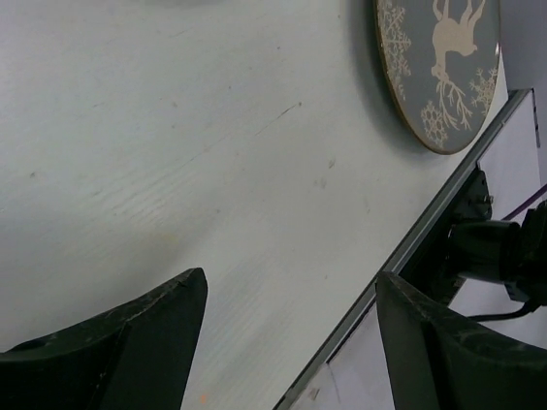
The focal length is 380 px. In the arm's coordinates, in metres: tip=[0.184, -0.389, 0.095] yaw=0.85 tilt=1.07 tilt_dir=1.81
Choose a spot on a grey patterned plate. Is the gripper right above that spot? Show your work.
Grey patterned plate: pixel (441, 68)
Spot straight below the gripper: (192, 260)
Gap right in the picture ~ 0.250 m
Gap up in the picture ~ 0.157 m
Picture right, in the arm's axes = (cos(yaw), sin(yaw)) = (cos(0.85), sin(0.85)) = (0.660, 0.751)
Picture up, in the arm's axes = (-sin(yaw), cos(yaw)) = (-0.751, 0.660)
Move = gap right * picture right + gap up * picture up = 0.250 * (0.660, 0.751) + 0.157 * (-0.751, 0.660) = (0.047, 0.291) m
Goal = tip + move = (0.184, -0.389) + (0.047, 0.291) = (0.231, -0.098) m
Length of the move = sqrt(0.047**2 + 0.291**2) = 0.295 m
Lined up (within 0.02 m)? 0.295 >= 0.02, so no
